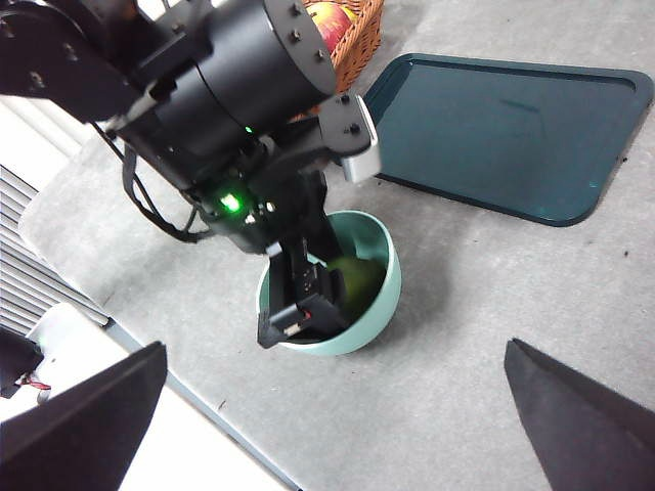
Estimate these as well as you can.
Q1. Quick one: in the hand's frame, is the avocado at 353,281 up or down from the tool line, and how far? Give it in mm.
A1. It's 74 millimetres down.

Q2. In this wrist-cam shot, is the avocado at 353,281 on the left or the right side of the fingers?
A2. Should be right.

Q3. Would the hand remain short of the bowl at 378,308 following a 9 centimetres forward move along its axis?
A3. yes

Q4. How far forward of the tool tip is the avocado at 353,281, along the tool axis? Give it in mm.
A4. Estimated 197 millimetres.

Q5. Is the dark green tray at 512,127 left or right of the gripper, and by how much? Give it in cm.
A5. Best guess: 15.8 centimetres to the right.

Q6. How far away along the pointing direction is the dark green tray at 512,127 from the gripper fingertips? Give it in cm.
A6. Around 32.2 centimetres to go.

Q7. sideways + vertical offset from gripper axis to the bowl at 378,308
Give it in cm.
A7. Move the gripper 2.7 centimetres to the right and 7.6 centimetres down.

